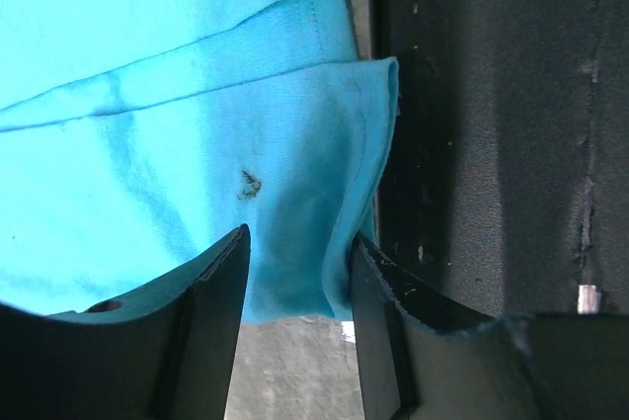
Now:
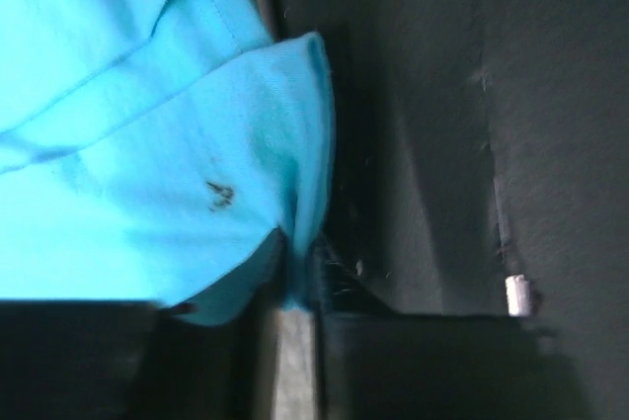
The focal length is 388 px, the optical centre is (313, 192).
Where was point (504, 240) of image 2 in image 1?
[585, 244]
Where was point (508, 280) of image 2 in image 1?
[580, 288]
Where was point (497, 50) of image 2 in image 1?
[615, 40]
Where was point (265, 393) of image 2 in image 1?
on the gripper
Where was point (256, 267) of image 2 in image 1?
on the gripper
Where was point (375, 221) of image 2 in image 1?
[446, 207]
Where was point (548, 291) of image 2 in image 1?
[625, 307]
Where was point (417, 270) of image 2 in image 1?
[481, 263]
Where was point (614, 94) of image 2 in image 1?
out of view
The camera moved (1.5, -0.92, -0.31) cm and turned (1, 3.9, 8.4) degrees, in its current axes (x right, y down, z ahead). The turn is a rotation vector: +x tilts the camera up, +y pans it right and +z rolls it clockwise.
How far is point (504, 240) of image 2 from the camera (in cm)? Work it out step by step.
In image 1: (585, 244)
Lens distortion: small
With the camera's turn undone = (585, 244) rotated by (-1, -3.9, -8.4) degrees = (553, 212)
Disparity in x = 553 - 504 = 49 px
Pixels from centre = 553 - 313 = 240 px
Depth = (focal length · move right - pixels from centre · move ahead) / disparity = (388 · 1.5 - 240 · (-0.31)) / 49 = (582 - (-74.4)) / 49 = 656.4 / 49 = 13.4 cm
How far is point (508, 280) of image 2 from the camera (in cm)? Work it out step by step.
In image 1: (580, 288)
Lens distortion: small
With the camera's turn undone = (580, 288) rotated by (-1, -3.9, -8.4) degrees = (555, 254)
Disparity in x = 555 - 508 = 47 px
Pixels from centre = 555 - 313 = 242 px
Depth = (focal length · move right - pixels from centre · move ahead) / disparity = (388 · 1.5 - 242 · (-0.31)) / 47 = (582 - (-75.02)) / 47 = 657.02 / 47 = 14.0 cm
